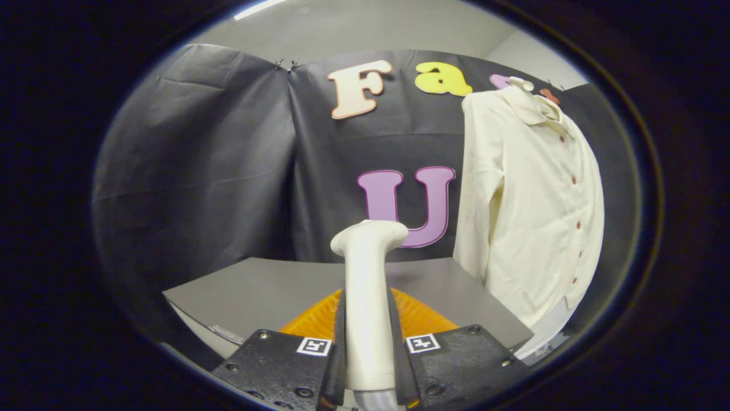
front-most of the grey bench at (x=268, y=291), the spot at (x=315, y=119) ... the grey bench at (x=268, y=291)
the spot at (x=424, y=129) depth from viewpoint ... 55.5 cm
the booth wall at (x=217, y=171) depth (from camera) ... 36.3 cm
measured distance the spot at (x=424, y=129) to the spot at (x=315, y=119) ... 40.3 cm
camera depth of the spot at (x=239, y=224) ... 41.4 cm
